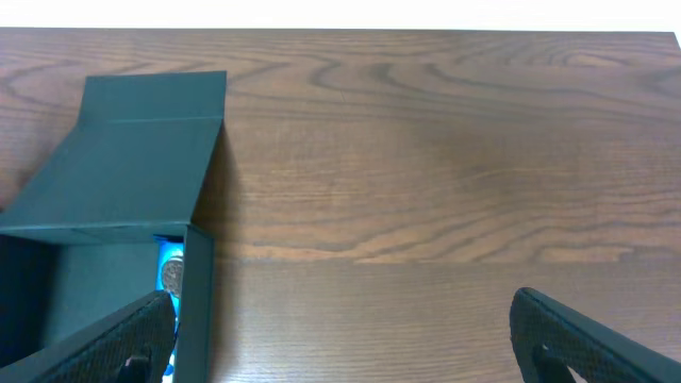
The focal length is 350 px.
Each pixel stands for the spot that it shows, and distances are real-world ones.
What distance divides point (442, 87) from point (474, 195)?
16.3 centimetres

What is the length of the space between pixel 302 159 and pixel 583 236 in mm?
369

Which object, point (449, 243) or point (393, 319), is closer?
point (393, 319)

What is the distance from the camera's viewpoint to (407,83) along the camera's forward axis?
0.496m

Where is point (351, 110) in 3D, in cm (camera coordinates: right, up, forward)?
(2.0, 11.1, 48.2)

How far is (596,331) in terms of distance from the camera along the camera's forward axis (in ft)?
0.221

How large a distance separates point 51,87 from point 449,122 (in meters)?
0.567

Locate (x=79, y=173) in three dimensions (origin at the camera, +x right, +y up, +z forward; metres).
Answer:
(-0.301, 0.018, 0.399)

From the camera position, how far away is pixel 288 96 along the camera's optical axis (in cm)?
48.8

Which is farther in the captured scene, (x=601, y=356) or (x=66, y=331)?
(x=66, y=331)

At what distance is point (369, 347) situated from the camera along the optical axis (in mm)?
387

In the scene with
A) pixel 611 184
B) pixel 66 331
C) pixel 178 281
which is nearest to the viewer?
pixel 178 281

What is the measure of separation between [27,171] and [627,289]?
768mm

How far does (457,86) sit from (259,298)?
1.286 feet

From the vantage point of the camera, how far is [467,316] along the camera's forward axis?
0.397 meters

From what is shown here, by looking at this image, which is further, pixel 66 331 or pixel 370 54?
pixel 370 54

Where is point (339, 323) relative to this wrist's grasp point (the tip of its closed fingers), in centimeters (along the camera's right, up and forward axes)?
(0.3, -11.9, 30.0)

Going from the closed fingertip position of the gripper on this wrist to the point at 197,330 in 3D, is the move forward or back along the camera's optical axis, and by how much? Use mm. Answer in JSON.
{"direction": "forward", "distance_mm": 265}

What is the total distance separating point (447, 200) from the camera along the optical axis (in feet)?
1.450

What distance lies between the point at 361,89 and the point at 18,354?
0.514 m

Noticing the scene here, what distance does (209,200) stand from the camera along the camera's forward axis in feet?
1.443

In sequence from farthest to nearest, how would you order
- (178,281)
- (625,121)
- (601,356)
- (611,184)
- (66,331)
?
(625,121) > (611,184) > (66,331) > (178,281) > (601,356)

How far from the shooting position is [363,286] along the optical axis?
1.337 feet

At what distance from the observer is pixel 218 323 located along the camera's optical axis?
39.4cm

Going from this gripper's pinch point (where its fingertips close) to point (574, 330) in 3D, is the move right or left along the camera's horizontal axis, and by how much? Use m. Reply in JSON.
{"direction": "right", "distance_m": 0.048}

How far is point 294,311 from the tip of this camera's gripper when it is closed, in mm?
325

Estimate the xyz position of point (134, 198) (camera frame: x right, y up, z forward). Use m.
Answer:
(-0.219, -0.009, 0.371)
